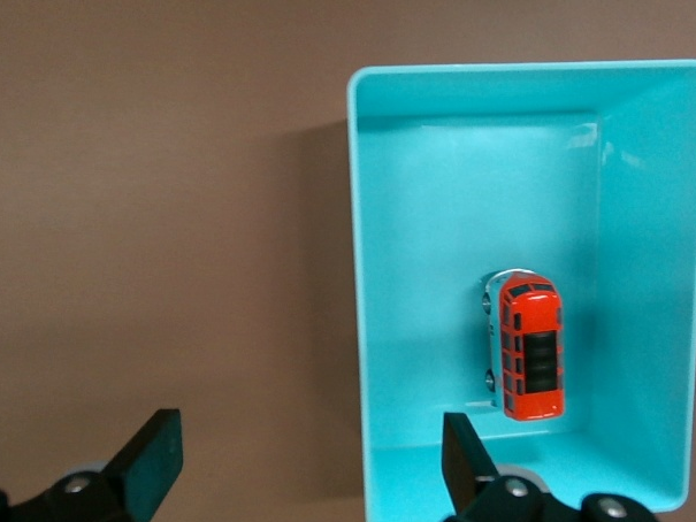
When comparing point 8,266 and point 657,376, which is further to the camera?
point 8,266

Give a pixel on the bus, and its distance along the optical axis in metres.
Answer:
(532, 346), 0.353 metres

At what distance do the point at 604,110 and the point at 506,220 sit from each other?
12.0 centimetres

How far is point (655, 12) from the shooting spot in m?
0.385

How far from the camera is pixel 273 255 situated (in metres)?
0.381

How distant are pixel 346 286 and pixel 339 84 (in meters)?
0.171

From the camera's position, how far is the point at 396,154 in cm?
37.9

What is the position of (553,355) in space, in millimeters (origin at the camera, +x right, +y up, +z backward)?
(164, -76, -355)

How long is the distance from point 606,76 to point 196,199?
1.035 feet

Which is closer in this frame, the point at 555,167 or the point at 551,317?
the point at 551,317

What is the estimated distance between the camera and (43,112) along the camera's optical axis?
34.9 cm

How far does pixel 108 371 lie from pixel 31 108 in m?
0.224

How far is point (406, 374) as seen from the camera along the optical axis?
1.329ft

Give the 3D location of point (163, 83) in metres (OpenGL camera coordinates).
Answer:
(-0.148, 0.143, -0.355)

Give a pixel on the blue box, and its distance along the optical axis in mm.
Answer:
(457, 212), 390 mm

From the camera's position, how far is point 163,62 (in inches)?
13.90

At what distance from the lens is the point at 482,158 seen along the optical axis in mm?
386

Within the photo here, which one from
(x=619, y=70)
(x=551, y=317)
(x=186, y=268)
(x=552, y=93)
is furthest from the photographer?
(x=186, y=268)

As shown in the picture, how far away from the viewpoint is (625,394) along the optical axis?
37.1cm
